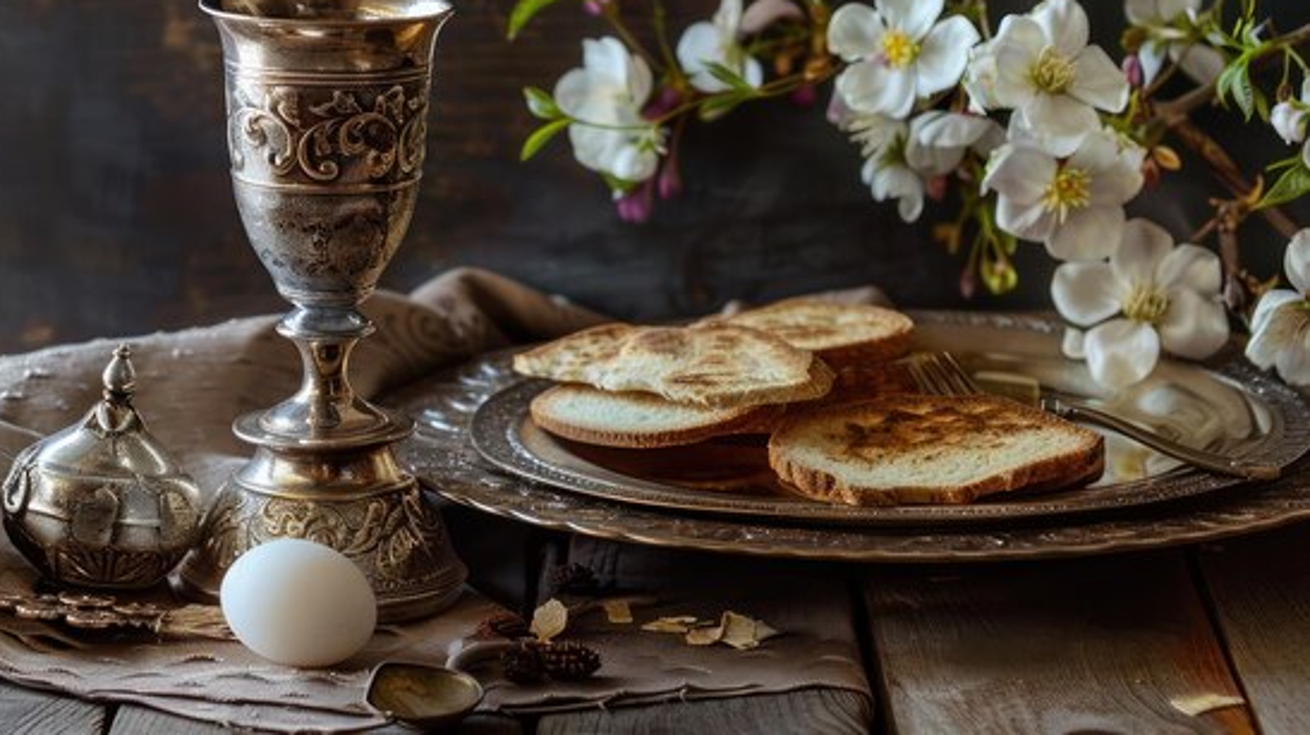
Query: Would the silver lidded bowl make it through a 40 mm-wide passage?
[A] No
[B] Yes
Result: A
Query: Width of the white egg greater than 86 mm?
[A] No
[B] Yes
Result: A
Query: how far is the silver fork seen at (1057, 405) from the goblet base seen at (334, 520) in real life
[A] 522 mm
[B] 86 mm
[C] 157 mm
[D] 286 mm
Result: D
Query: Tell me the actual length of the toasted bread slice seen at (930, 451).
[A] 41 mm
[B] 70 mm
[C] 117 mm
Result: C
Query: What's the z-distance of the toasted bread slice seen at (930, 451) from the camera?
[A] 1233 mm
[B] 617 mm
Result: A
